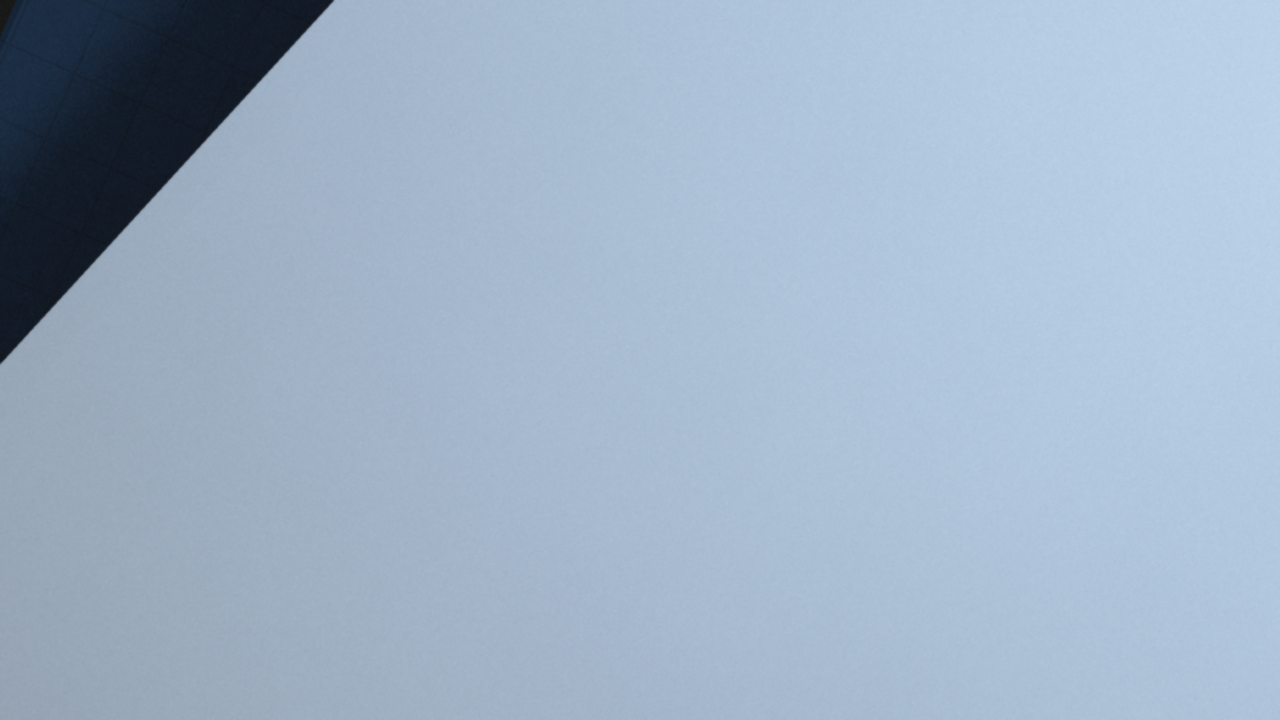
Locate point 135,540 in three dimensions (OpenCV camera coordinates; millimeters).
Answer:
(-54, 19, 324)

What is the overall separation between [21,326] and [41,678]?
45.1cm

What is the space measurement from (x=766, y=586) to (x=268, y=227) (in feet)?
0.214

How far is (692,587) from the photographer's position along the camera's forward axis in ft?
1.064

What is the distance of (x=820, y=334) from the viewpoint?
324 mm

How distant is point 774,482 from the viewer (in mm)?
324

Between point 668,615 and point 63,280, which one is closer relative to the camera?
point 668,615

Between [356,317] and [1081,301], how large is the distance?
0.253 feet

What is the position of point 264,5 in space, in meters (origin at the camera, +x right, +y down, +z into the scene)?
(-0.094, -0.089, 0.761)

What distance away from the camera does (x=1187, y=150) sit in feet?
1.059

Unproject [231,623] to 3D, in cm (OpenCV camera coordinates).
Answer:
(-4.4, 2.8, 32.5)

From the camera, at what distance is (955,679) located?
32.5 centimetres

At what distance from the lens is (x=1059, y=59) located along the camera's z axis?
0.323 meters

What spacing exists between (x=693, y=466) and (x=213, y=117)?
1.503 ft

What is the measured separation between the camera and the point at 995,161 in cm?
32.3

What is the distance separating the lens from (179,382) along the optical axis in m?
0.324

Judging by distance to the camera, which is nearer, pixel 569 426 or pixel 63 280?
pixel 569 426

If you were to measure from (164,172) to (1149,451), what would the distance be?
0.475m

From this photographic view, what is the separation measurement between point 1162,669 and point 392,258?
9.3 centimetres

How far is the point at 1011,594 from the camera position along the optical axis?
1.064 feet

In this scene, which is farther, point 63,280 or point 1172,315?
point 63,280
